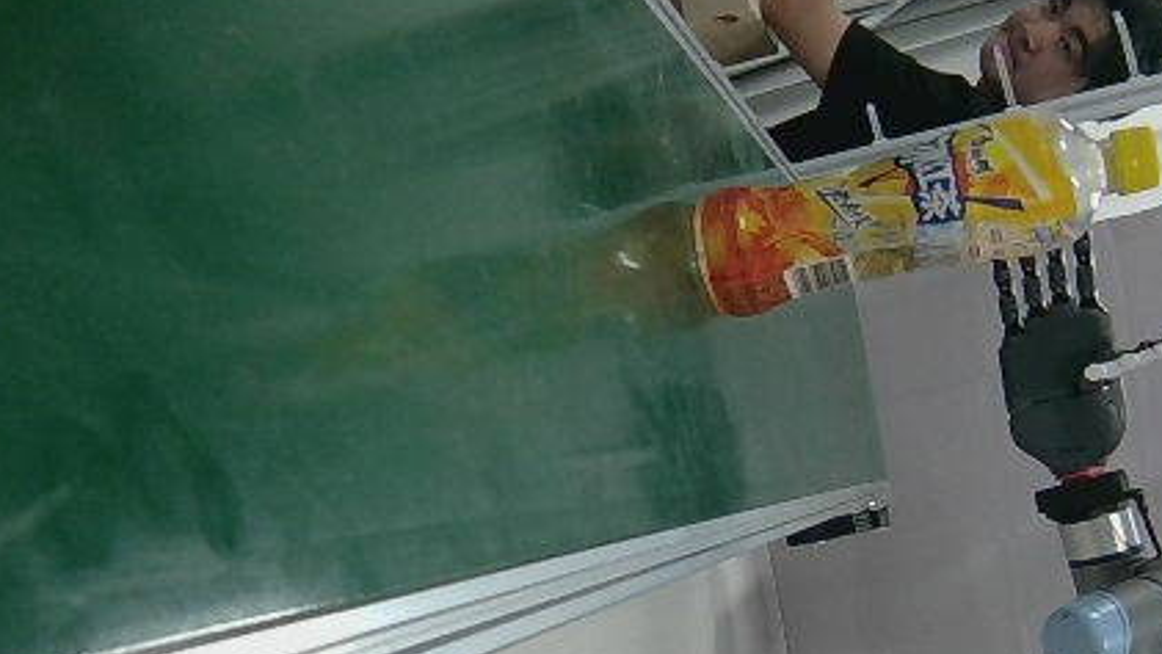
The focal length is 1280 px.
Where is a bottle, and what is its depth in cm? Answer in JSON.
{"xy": [1000, 189], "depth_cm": 63.5}
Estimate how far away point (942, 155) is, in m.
0.639
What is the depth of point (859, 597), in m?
1.621
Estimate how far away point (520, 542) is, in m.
0.323
